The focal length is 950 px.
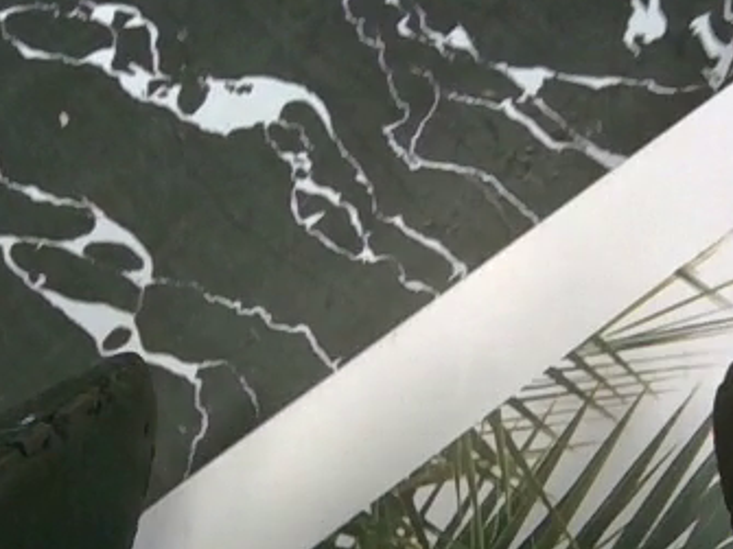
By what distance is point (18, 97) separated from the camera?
239mm

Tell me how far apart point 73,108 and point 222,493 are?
11.2cm

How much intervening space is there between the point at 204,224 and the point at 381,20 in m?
0.067

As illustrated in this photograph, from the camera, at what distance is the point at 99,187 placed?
0.232 m

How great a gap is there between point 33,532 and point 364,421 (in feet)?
0.249

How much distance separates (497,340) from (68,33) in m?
0.139

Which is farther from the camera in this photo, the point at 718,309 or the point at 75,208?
the point at 75,208

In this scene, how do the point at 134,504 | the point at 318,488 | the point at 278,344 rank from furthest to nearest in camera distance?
the point at 278,344 → the point at 318,488 → the point at 134,504

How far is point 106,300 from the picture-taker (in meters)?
0.225

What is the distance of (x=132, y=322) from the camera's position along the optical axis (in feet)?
0.734

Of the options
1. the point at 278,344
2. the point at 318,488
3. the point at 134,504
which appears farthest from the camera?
the point at 278,344

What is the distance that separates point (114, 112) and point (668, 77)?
13.7 cm

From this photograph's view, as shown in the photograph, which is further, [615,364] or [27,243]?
[27,243]

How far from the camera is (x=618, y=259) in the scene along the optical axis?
180 millimetres

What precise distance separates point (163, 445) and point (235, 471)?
0.153ft

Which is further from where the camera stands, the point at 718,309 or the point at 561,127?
the point at 561,127

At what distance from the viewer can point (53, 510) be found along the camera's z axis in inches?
4.51

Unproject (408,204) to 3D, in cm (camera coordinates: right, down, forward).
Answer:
(1.0, -1.7, 22.6)

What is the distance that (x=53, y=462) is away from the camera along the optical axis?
0.375 ft

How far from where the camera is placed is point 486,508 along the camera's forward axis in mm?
170

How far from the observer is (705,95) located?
0.228 metres

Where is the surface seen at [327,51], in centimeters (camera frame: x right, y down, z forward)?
(-0.9, -5.6, 23.7)

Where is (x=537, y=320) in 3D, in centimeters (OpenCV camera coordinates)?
(3.3, 0.9, 17.8)
